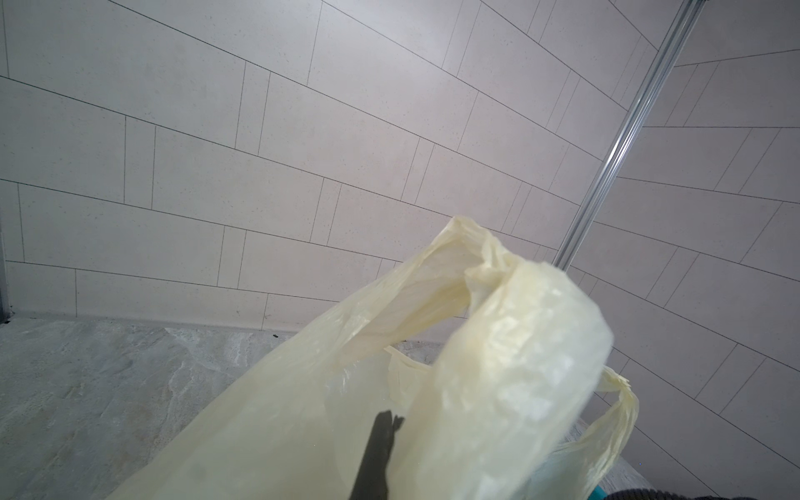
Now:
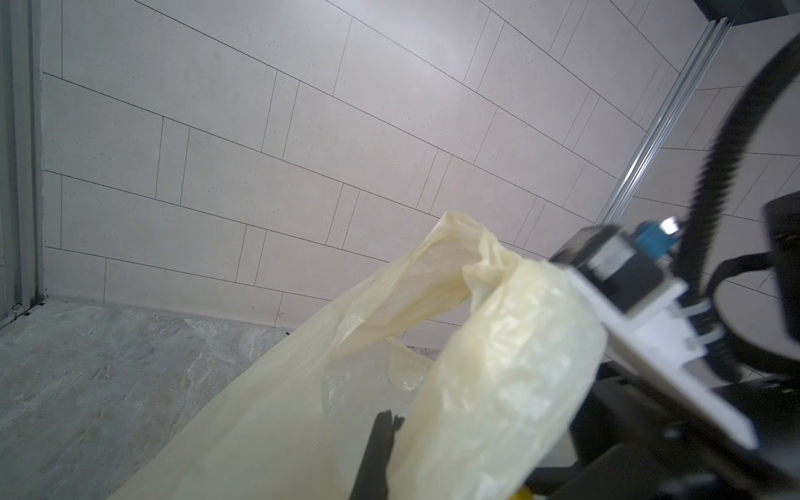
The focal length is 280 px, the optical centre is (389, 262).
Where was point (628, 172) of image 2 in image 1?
[611, 153]
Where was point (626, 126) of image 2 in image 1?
[608, 106]
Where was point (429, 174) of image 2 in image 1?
[412, 164]
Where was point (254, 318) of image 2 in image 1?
[240, 322]
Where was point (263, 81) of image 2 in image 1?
[231, 74]
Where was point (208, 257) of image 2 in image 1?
[186, 262]
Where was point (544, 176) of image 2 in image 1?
[529, 160]
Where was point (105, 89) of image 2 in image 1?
[58, 88]
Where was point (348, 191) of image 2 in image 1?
[329, 185]
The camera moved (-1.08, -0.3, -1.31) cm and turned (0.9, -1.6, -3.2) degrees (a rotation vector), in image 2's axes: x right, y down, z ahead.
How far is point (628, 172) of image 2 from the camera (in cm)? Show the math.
Same point in image 1: (611, 153)
Lens distortion: small
Without the rotation = (611, 153) rotated by (-0.9, 1.6, 3.2) degrees = (628, 169)
Parallax in y = 169 - 172 = -3 px, too small to triangulate
Depth by eye ≈ 76.8 cm
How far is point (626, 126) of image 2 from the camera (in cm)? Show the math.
Same point in image 1: (608, 106)
Lens distortion: small, but non-square pixels can throw off triangulation
Depth by eye ≈ 72.5 cm
